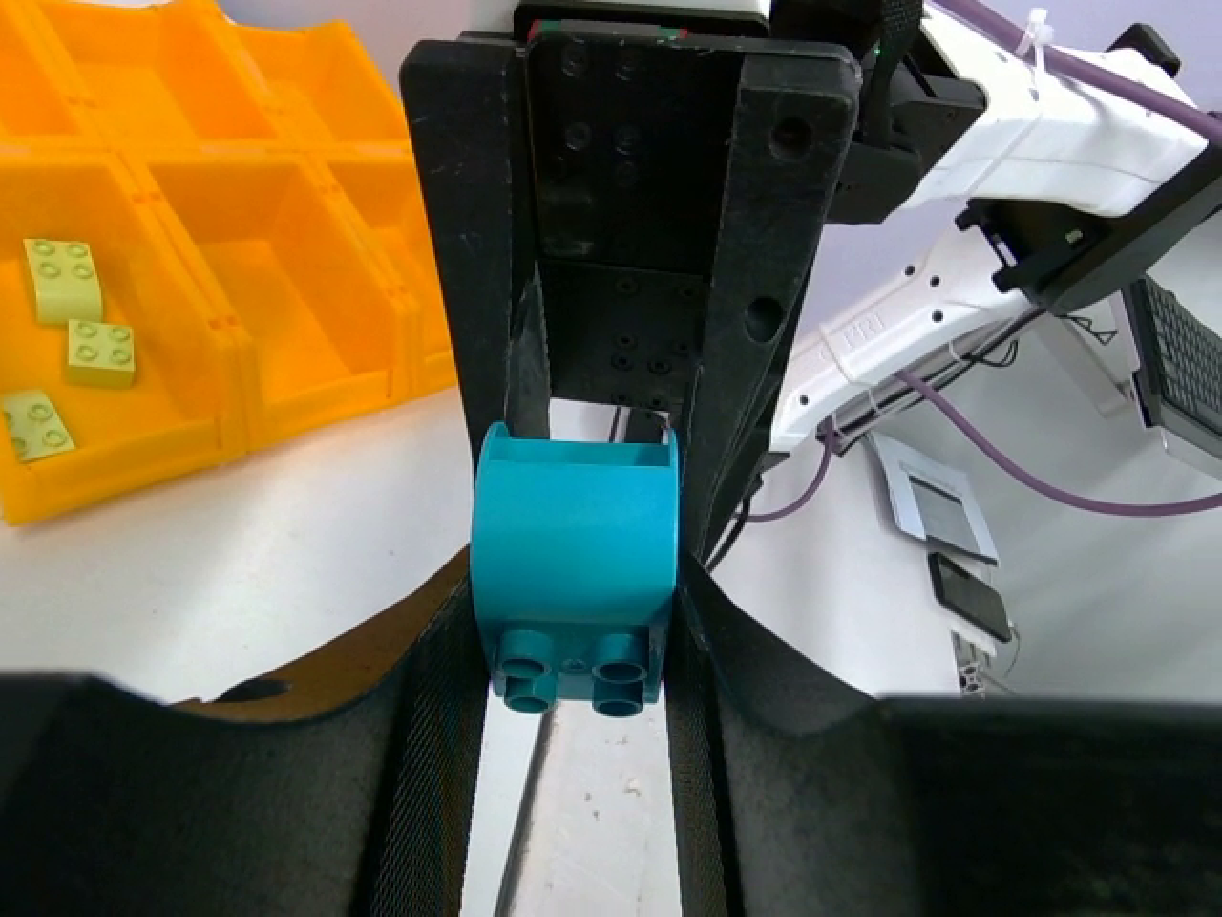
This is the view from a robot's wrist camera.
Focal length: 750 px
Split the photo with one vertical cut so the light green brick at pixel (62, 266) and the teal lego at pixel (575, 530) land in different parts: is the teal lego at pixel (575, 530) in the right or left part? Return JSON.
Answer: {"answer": "right"}
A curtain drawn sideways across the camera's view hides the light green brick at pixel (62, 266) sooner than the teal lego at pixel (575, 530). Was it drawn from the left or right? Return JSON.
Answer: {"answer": "left"}
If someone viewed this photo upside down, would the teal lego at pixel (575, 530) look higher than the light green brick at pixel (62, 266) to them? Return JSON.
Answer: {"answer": "yes"}
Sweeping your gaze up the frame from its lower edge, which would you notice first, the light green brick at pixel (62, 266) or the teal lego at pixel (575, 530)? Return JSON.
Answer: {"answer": "the teal lego"}
